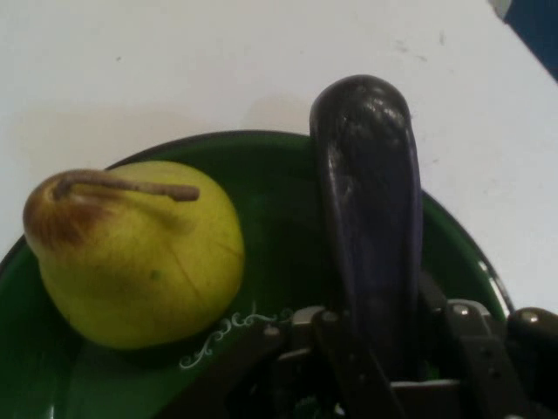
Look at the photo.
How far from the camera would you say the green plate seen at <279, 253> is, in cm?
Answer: 25.2 cm
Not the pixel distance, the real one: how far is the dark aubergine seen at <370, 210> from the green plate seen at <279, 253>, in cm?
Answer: 9.5 cm
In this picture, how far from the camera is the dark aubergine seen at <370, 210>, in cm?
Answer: 16.5 cm
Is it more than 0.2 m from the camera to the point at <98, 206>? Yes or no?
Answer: No
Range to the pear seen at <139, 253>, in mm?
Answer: 176 mm
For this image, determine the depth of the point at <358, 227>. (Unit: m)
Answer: 0.164 m
